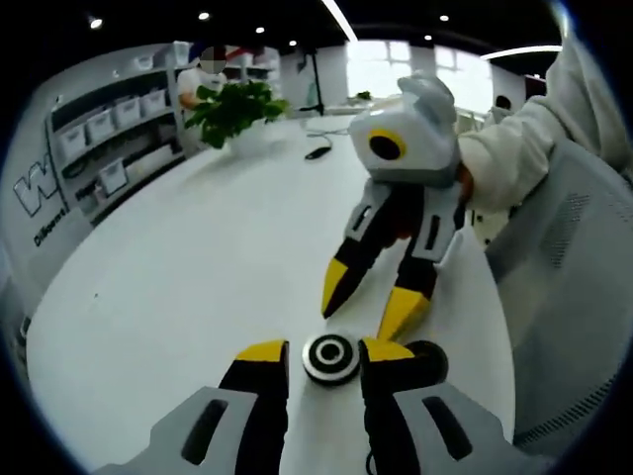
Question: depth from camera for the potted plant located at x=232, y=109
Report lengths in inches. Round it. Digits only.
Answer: 20

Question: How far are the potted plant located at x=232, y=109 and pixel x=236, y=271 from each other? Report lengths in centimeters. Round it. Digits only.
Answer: 56

